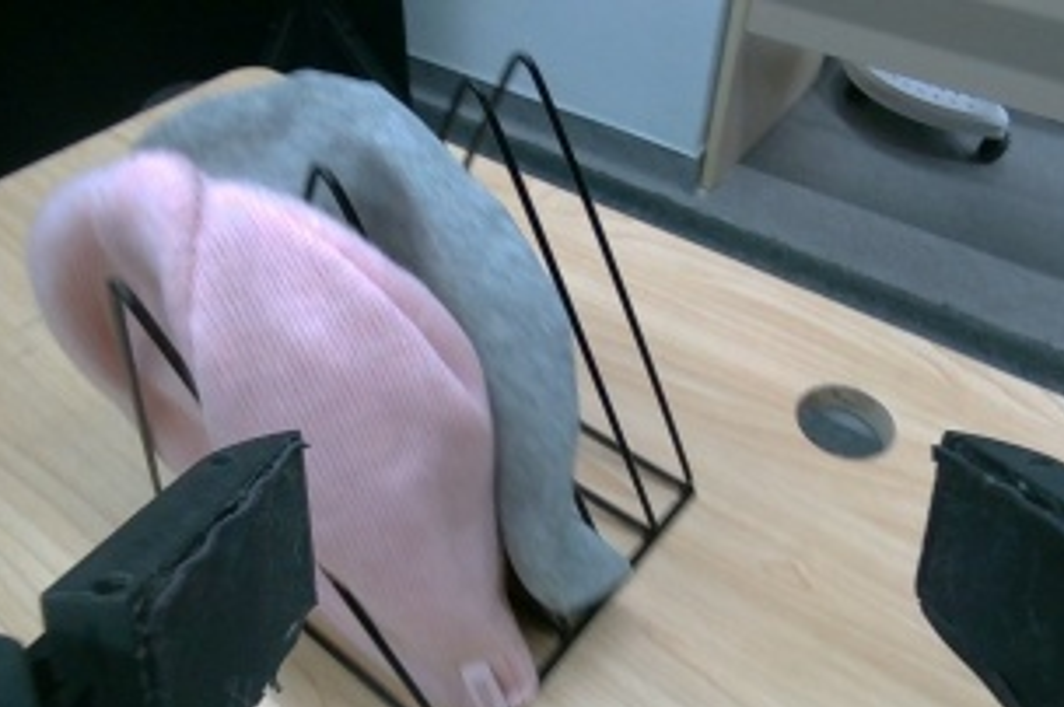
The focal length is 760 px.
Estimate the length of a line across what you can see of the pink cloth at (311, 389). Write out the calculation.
Physical size ≈ 14.9 cm
Edge pixels: (76, 182), (498, 555)
Apparent size = √((498 - 76)² + (555 - 182)²) = 563 px
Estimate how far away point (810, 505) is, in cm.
35.4
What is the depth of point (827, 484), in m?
0.36
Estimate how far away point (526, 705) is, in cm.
28.4
